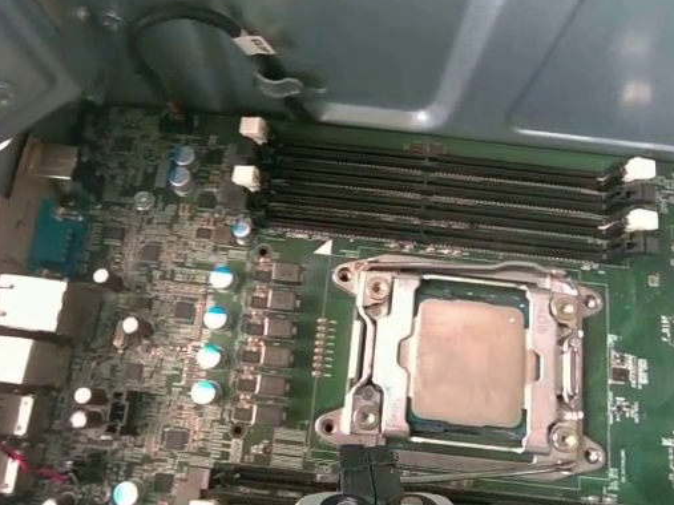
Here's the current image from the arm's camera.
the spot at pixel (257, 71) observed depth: 19.3 centimetres
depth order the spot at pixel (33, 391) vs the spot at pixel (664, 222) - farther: the spot at pixel (664, 222)
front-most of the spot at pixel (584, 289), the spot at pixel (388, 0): the spot at pixel (388, 0)
